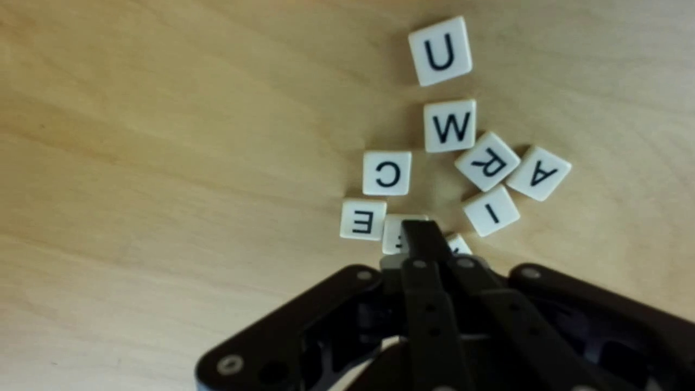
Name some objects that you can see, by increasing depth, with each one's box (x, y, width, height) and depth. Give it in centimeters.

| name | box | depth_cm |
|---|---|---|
| white letter tile | [408, 16, 64, 70] | 13.6 |
| white letter tile | [424, 99, 52, 54] | 14.8 |
| white letter tile | [454, 131, 67, 61] | 15.5 |
| white letter tile | [507, 146, 65, 55] | 15.7 |
| white letter tile | [363, 151, 49, 44] | 15.8 |
| white letter tile | [463, 185, 57, 52] | 16.6 |
| white letter tile | [340, 199, 47, 42] | 16.9 |

